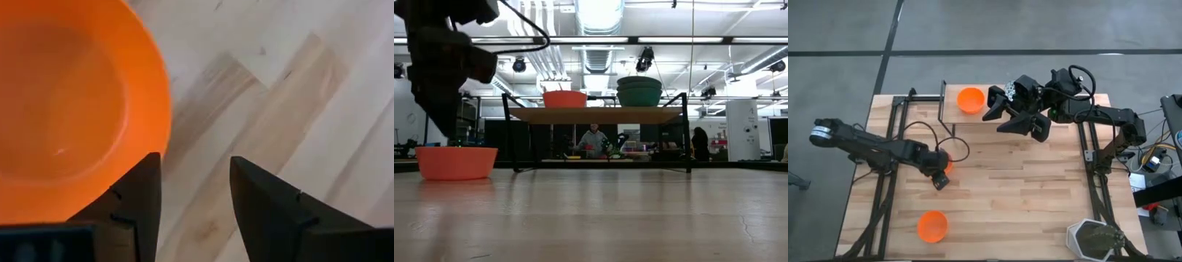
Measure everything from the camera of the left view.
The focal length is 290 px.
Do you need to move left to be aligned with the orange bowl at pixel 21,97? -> Yep.
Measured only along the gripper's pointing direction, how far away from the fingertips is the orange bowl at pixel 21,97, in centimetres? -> 5.0 cm.
